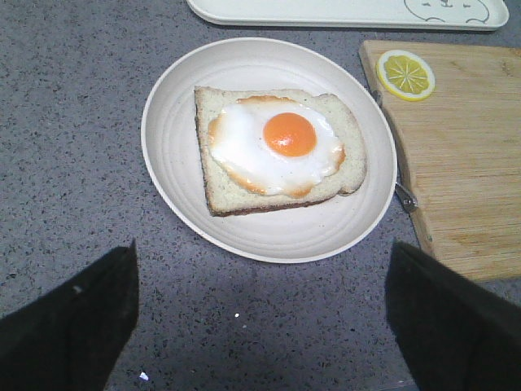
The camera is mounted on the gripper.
[INFO] the plate seen at x=313, y=232_width: 19.6 cm
[INFO] width across the thick bread slice seen at x=226, y=199: 13.5 cm
[INFO] distance from the plate seen at x=313, y=232 to the lemon slice seen at x=404, y=72: 19.2 cm
